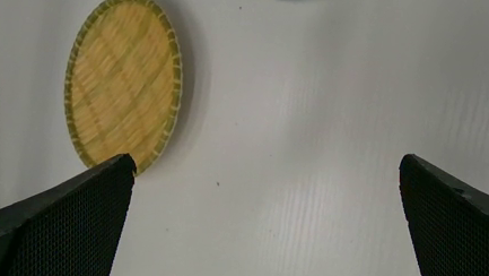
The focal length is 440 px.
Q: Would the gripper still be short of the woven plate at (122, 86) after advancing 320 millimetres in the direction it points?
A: No.
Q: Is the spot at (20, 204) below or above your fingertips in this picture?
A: Below.
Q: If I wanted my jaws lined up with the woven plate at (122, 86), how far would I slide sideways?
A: 14.5 centimetres left.
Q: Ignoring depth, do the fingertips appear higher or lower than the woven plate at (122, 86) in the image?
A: Lower.
